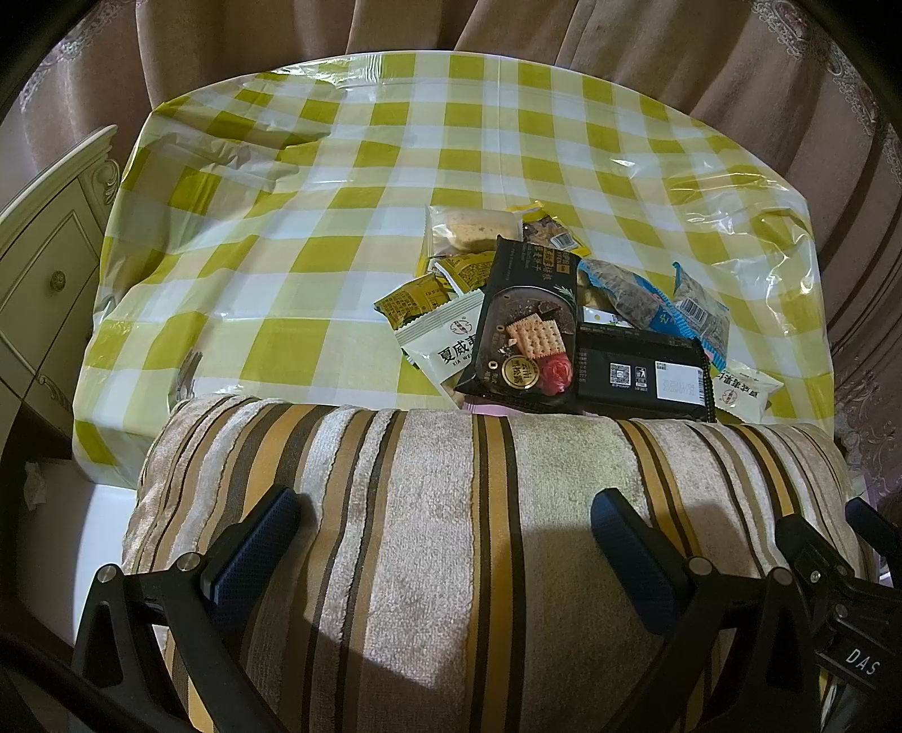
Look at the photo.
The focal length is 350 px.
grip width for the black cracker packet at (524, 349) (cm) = 6
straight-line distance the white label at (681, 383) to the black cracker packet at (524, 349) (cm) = 11
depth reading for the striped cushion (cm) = 9
